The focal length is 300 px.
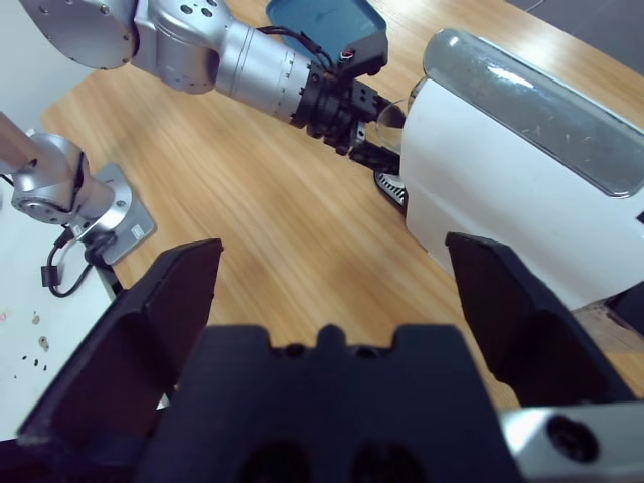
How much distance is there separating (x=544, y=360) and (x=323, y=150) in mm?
454

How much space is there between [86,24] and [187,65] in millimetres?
79

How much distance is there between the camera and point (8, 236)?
1.812ft

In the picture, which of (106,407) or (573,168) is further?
(573,168)

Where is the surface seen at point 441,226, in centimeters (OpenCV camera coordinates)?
(11.7, -3.0, 31.4)

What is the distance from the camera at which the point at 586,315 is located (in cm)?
22.3

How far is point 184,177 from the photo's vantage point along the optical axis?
515 mm

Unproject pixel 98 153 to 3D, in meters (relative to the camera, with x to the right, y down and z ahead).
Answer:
(-0.450, -0.198, 0.574)

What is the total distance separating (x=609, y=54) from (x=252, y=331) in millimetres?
1951

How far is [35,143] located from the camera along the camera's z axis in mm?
362

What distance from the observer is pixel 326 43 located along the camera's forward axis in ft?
1.78

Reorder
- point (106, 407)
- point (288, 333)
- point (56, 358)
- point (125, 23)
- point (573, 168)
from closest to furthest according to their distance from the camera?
1. point (106, 407)
2. point (573, 168)
3. point (125, 23)
4. point (288, 333)
5. point (56, 358)

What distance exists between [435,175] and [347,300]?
0.674 feet

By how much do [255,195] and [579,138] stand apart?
0.41 m

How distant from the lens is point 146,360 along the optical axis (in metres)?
0.08

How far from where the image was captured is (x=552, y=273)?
21.5 cm

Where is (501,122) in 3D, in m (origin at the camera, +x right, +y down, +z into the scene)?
(0.113, -0.088, 0.196)

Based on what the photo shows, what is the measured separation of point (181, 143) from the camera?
54.1 centimetres

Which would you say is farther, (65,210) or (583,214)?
(65,210)

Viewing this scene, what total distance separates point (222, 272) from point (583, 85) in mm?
602

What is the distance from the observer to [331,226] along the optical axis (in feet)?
1.44

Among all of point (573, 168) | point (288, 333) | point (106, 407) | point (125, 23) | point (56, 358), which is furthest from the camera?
point (56, 358)
